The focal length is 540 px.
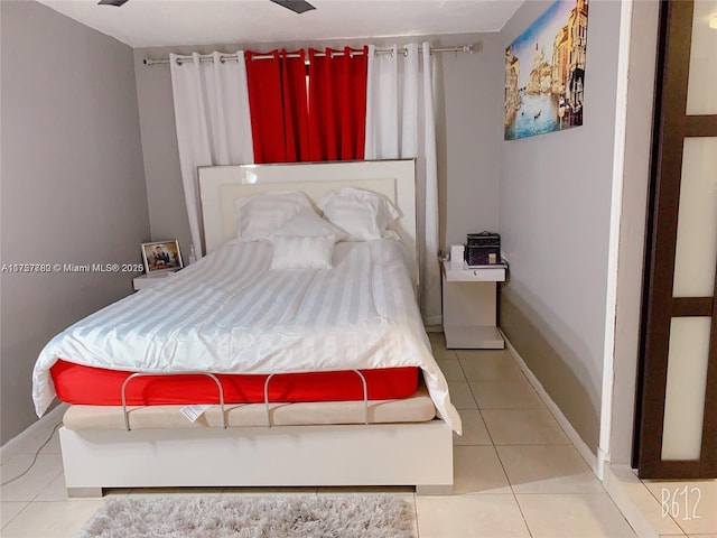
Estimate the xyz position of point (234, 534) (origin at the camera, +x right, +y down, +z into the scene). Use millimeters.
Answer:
(-444, 951, 1938)

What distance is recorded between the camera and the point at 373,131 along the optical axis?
4016 millimetres

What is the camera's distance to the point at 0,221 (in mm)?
2660

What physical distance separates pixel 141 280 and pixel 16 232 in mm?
1119

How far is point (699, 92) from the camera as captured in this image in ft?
6.25

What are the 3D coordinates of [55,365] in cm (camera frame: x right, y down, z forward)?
(-122, 39, 218)

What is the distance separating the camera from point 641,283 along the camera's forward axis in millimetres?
2041

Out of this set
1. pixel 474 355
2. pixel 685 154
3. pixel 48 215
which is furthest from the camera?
pixel 474 355

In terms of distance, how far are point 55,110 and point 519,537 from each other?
3.21 metres

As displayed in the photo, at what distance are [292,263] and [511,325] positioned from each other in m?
1.58

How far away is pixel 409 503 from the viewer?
6.95 feet

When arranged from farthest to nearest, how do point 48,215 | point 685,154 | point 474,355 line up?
point 474,355 > point 48,215 > point 685,154

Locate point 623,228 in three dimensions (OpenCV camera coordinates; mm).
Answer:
(984, -152, 2006)

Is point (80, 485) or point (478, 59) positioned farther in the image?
point (478, 59)

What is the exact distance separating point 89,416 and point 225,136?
2.51m

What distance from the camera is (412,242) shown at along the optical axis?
13.4ft

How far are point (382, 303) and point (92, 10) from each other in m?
2.50

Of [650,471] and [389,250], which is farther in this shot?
[389,250]

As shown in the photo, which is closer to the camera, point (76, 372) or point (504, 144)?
point (76, 372)

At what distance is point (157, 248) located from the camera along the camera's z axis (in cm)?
413

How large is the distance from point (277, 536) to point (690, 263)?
5.95 ft

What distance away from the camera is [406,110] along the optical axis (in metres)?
3.97

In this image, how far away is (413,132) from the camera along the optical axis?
399 cm
